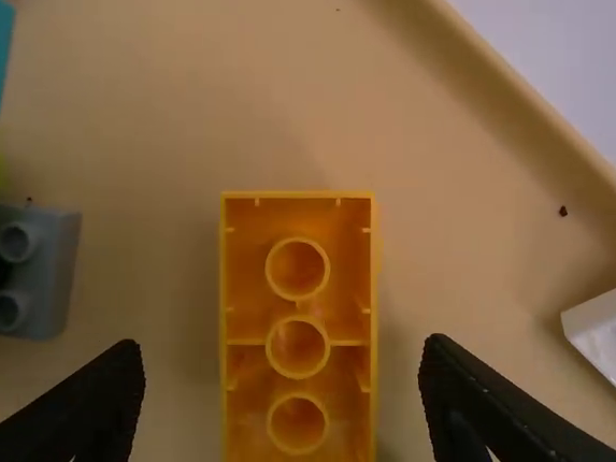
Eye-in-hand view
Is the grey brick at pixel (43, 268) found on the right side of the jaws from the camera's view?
no
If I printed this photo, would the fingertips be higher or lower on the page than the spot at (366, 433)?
higher
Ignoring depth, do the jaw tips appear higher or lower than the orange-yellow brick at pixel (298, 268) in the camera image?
lower
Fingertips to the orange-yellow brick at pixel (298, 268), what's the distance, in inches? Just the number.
0.9
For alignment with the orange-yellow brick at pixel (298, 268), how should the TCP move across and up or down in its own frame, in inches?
right by 0.1, up by 0.8
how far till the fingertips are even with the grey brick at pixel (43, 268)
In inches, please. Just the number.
0.7
